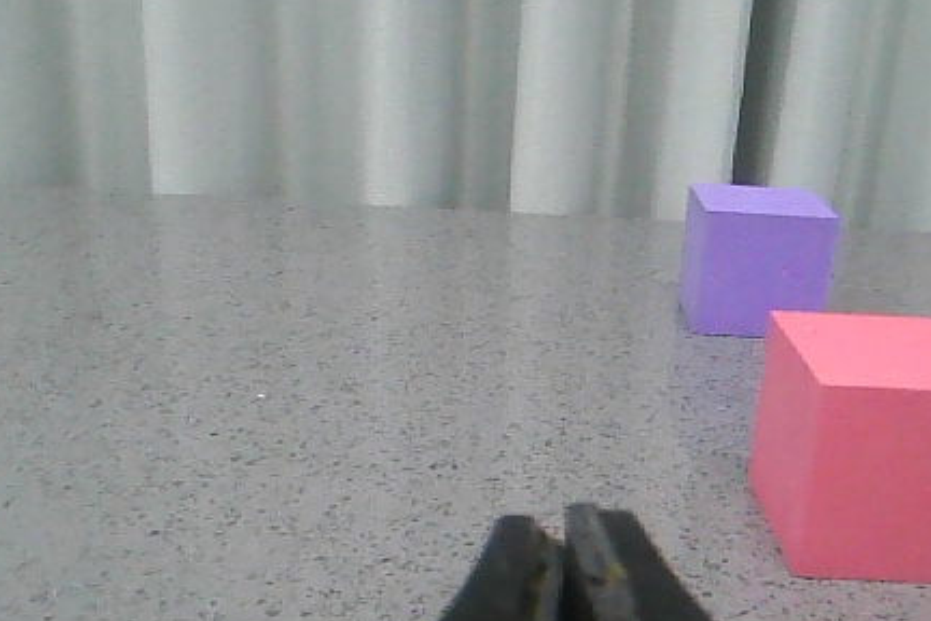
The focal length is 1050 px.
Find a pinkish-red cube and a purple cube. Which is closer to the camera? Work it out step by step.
Pinkish-red cube: at (891, 423), depth ≈ 28.8 cm
Purple cube: at (757, 244), depth ≈ 48.1 cm
Compare the depths: 28.8 < 48.1
Answer: pinkish-red cube
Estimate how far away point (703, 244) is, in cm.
48.4
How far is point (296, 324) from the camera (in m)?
0.476
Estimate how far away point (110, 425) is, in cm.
36.9
